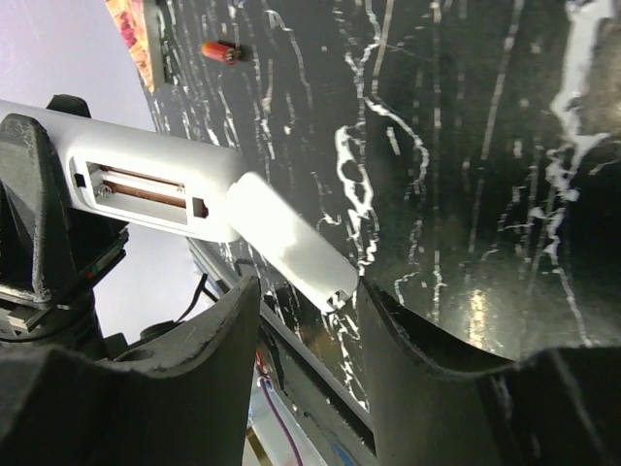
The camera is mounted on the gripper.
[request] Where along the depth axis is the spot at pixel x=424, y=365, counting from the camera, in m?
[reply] 0.065
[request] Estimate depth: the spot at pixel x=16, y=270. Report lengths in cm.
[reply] 17.7
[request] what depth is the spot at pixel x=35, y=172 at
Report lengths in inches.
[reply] 6.1
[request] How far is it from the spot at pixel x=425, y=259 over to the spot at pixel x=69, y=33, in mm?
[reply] 637
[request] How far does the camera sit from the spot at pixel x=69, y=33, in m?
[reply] 0.546
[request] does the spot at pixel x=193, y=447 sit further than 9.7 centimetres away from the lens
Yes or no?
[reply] No
